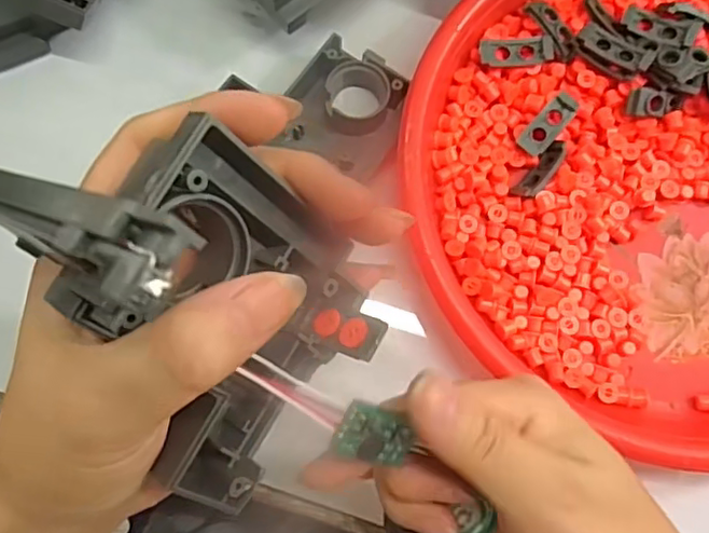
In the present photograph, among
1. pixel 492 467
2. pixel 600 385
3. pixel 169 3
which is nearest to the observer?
pixel 492 467

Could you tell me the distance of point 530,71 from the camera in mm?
322

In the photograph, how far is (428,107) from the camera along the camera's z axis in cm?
30.3

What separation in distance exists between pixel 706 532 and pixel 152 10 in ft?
1.216

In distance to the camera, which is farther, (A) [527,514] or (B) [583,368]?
(B) [583,368]

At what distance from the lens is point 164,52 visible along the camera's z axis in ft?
1.103

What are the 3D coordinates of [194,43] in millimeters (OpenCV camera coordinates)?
(-83, -116, 337)

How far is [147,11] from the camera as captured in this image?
339 millimetres

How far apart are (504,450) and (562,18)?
9.21 inches

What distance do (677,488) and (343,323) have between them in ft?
0.656

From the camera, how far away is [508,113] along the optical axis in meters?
0.320

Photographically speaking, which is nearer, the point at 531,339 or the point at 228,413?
the point at 228,413

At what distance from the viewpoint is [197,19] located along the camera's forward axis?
13.37 inches

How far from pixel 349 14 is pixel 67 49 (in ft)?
0.481

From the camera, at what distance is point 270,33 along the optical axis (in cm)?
33.6

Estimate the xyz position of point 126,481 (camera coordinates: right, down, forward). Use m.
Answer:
(-0.058, 0.055, 0.165)

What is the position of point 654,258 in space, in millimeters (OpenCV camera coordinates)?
(144, -4, 311)

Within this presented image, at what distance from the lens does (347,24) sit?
33.8 centimetres

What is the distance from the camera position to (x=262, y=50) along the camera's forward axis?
1.100 ft

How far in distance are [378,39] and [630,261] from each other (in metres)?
0.168

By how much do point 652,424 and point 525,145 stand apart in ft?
0.461

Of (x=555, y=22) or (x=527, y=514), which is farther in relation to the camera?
(x=555, y=22)

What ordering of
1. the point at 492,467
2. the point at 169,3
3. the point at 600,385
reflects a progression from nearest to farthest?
the point at 492,467 < the point at 600,385 < the point at 169,3
